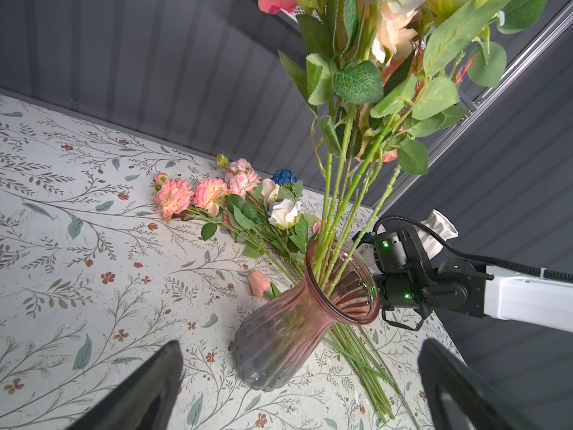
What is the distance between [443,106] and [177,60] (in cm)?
51.8

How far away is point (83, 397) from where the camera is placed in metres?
0.265

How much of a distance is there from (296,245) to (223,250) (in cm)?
14.2

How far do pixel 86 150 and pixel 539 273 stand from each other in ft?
2.435

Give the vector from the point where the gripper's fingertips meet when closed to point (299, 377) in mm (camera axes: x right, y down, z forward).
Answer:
(17, 195, 294)

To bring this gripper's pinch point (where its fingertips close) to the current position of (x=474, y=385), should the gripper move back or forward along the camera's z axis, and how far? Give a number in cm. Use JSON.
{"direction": "back", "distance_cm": 2.8}

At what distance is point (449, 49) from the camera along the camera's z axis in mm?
177

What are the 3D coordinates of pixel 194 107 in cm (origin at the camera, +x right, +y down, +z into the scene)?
(-21.5, -23.7, 58.4)

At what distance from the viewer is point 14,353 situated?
263 millimetres

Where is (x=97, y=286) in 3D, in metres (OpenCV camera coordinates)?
(-0.249, 0.089, 0.335)

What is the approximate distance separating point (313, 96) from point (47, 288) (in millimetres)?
373

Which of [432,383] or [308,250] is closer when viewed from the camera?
[432,383]

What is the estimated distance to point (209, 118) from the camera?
2.008ft

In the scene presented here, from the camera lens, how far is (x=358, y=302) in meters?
0.271

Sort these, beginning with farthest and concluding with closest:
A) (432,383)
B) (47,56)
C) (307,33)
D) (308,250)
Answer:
(47,56)
(308,250)
(307,33)
(432,383)

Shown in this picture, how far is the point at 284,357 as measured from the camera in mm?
292

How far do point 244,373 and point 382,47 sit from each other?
0.377 metres

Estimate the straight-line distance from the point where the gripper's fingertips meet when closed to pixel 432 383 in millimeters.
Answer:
49

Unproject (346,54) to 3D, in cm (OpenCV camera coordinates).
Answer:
(4.8, -11.7, 18.5)

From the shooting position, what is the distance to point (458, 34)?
0.170 m

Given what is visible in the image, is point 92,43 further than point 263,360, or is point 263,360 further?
point 92,43

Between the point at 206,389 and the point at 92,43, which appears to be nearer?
the point at 206,389

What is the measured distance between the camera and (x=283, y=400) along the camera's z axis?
35.4cm

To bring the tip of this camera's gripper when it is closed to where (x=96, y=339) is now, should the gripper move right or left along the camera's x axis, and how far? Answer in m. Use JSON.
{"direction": "left", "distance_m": 0.230}

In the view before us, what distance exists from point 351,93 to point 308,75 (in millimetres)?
35

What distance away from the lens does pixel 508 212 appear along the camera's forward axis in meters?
0.653

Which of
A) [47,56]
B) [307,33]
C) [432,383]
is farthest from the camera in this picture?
[47,56]
